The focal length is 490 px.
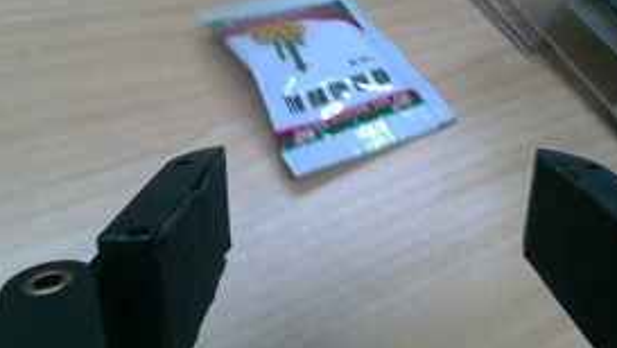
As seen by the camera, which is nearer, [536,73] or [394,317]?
[394,317]

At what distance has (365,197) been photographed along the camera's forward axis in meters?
0.162

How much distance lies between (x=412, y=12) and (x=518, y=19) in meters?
0.046

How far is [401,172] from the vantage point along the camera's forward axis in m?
0.169

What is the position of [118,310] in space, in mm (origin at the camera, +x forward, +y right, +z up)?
(71, -27, -19)

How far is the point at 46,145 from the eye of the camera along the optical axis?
0.162 m

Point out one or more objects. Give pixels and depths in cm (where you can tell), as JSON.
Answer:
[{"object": "clear box", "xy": [575, 28]}, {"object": "sachet", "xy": [331, 80], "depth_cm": 18.3}]

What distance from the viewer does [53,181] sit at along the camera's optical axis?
0.156 metres

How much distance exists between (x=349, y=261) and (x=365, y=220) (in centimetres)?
1.5

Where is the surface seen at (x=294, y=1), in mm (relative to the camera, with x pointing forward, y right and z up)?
(209, -6, 75)

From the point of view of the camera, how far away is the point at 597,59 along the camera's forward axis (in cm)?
18.3

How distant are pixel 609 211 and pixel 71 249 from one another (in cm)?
13.6

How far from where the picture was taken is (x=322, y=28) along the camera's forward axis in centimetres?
19.8

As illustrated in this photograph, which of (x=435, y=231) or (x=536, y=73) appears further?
(x=536, y=73)

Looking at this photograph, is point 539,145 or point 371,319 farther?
point 539,145

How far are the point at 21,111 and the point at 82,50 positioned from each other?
3.3cm

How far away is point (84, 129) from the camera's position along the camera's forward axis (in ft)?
0.549

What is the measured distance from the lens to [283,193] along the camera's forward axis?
161mm
